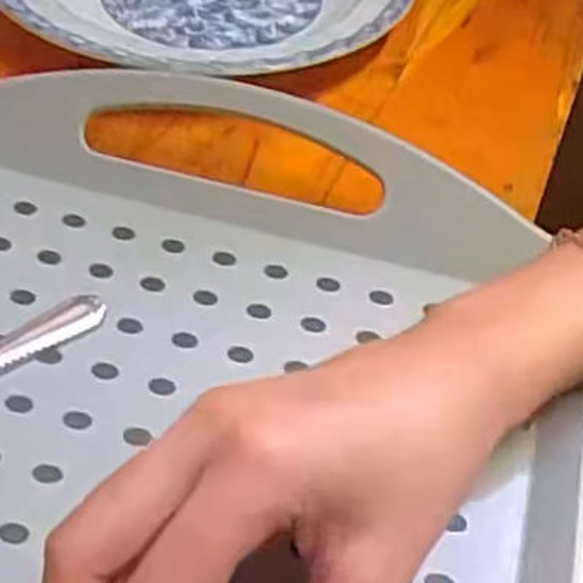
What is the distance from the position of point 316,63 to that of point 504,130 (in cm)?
9.7

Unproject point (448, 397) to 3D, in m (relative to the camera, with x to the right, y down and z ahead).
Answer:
(0.042, 0.028, 0.243)

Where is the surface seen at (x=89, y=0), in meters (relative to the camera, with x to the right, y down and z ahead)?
(-0.104, -0.150, 0.471)

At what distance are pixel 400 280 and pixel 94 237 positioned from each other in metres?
0.120

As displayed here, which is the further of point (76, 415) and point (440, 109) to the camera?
point (440, 109)

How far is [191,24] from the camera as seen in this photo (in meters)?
0.469

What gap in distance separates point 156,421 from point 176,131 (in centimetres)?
15.7

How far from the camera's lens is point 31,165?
1.238 feet

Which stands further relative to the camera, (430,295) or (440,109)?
(440,109)

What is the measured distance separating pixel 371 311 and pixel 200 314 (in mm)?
63

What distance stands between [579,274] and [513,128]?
168mm

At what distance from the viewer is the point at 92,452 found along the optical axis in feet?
0.975

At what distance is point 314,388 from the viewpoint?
0.237 m

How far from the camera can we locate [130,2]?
0.483m

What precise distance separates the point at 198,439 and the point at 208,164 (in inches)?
8.54

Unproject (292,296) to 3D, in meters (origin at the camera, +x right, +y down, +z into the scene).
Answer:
(0.000, 0.002, 0.344)

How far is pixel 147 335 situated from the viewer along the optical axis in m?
0.330

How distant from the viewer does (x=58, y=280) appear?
1.129ft

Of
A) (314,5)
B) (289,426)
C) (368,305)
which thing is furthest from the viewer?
(314,5)

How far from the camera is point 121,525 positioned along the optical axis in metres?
0.221

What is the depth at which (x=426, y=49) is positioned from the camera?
1.585ft

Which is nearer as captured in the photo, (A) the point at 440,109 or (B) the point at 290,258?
(B) the point at 290,258

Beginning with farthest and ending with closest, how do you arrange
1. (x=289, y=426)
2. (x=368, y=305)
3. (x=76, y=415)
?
(x=368, y=305) > (x=76, y=415) > (x=289, y=426)
